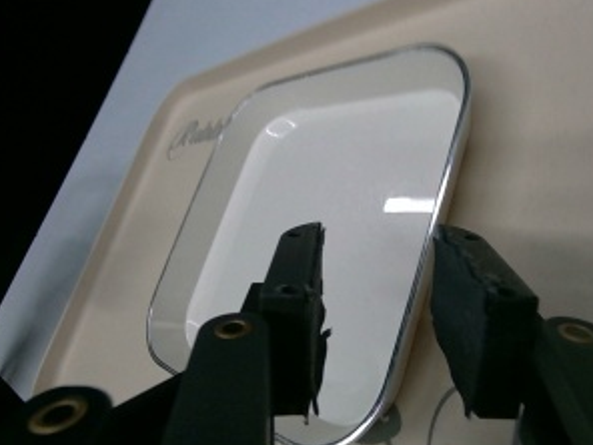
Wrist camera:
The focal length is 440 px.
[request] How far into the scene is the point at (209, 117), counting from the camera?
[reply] 32.3 centimeters
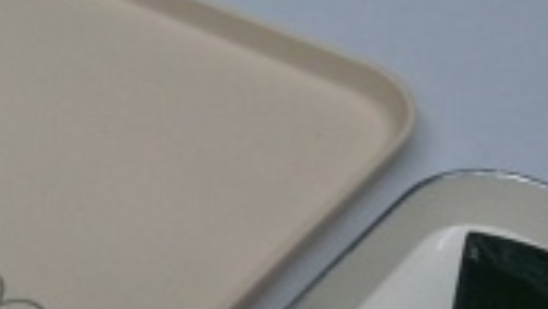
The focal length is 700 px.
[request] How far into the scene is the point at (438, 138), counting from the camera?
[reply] 27.9 centimeters
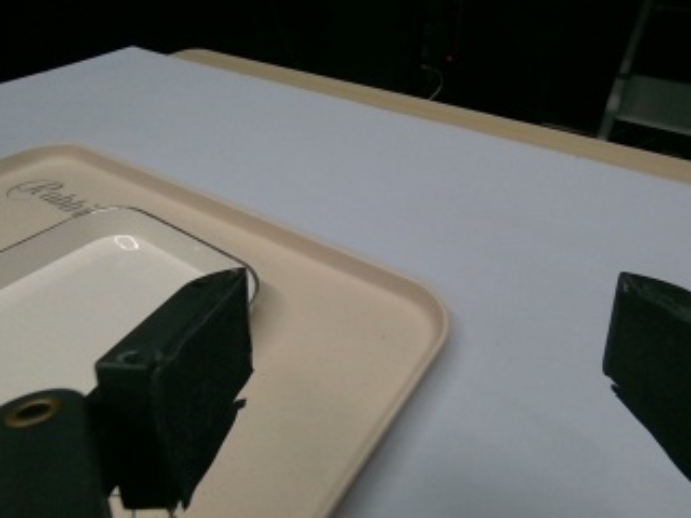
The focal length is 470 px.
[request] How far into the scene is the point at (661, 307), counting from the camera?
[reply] 7.2 centimeters
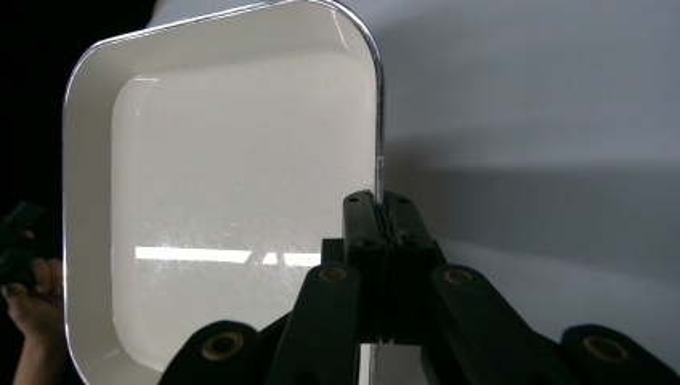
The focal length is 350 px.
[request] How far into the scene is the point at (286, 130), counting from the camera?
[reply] 16.6 centimeters
